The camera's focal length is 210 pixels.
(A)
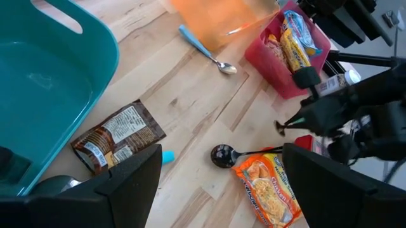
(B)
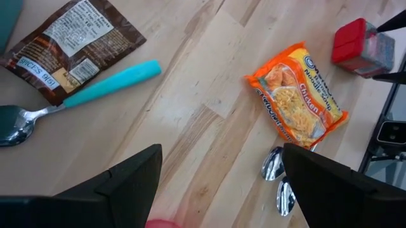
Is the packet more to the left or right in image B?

left

